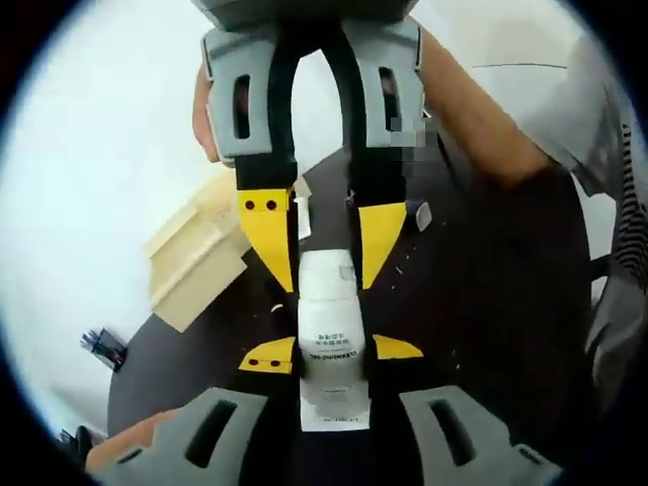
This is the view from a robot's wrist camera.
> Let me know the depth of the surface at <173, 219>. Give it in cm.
The camera depth at the surface at <173, 219> is 29.8 cm.
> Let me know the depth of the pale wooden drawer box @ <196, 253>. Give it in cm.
The camera depth at the pale wooden drawer box @ <196, 253> is 19.9 cm.
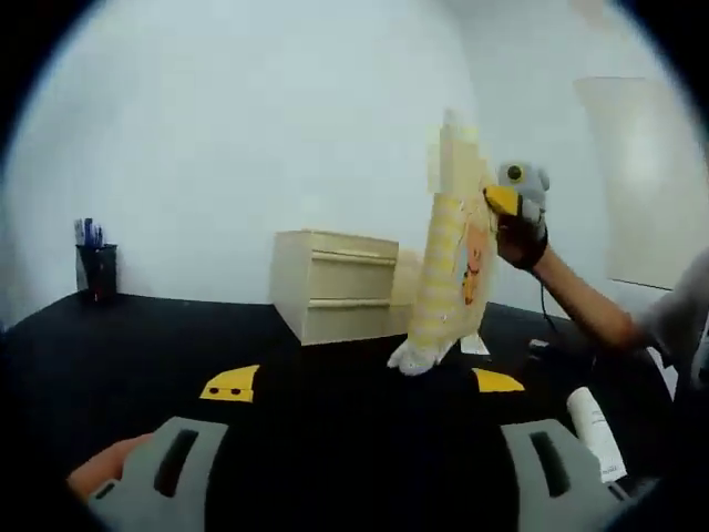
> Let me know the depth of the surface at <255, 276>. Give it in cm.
The camera depth at the surface at <255, 276> is 43.7 cm.
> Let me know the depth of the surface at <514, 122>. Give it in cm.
The camera depth at the surface at <514, 122> is 65.7 cm.
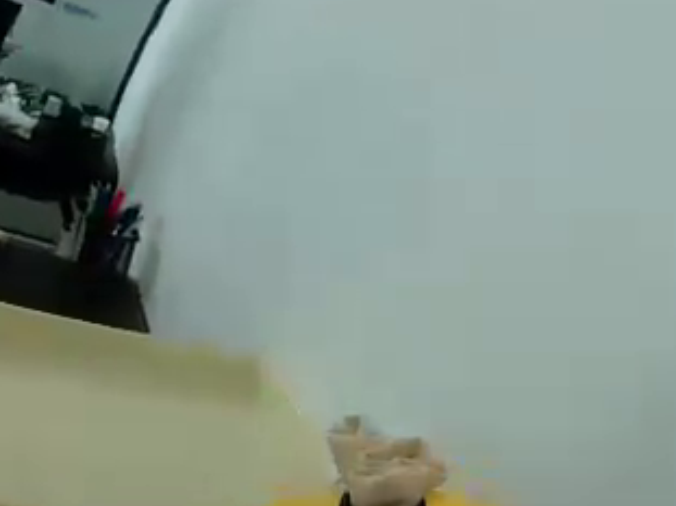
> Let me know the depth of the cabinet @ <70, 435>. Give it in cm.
The camera depth at the cabinet @ <70, 435> is 15.2 cm.
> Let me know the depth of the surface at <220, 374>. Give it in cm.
The camera depth at the surface at <220, 374> is 25.3 cm.
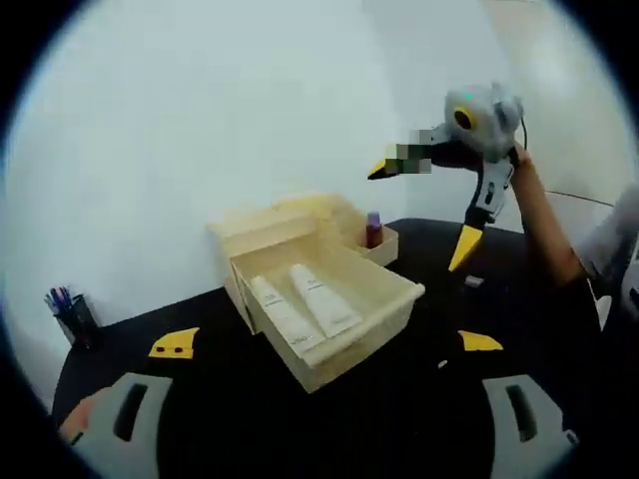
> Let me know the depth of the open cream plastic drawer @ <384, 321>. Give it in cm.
The camera depth at the open cream plastic drawer @ <384, 321> is 15.1 cm.
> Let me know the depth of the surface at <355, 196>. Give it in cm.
The camera depth at the surface at <355, 196> is 63.8 cm.
